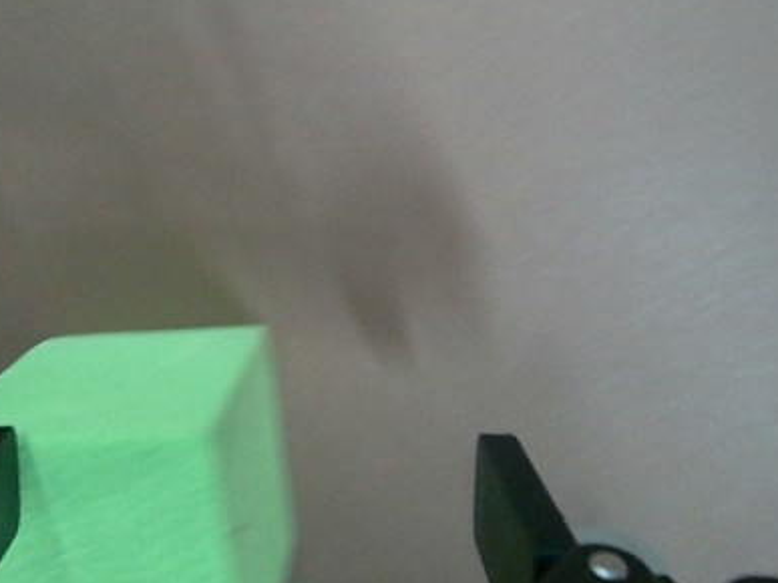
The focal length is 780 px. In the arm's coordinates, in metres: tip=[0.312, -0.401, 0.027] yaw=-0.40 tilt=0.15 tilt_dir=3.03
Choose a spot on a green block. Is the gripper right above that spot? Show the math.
Green block: at (151, 545)
Going straight down, the gripper lands at: (248, 472)
Error right in the image: about -0.015 m
Error up in the image: about -0.005 m
Image right, in the arm's axes = (cos(yaw), sin(yaw)) = (cos(-0.40), sin(-0.40)) = (0.921, -0.389)
Image up, in the arm's axes = (-sin(yaw), cos(yaw)) = (0.389, 0.921)
Move = error right * image right + error up * image up = -0.015 * (0.921, -0.389) + (-0.005) * (0.389, 0.921) = (-0.016, 0.001) m
Goal = tip + move = (0.312, -0.401) + (-0.016, 0.001) = (0.296, -0.400) m
Length of the move = sqrt((-0.016)^2 + 0.001^2) = 0.016 m
Lined up (within 0.02 m)? 0.016 < 0.02, so yes
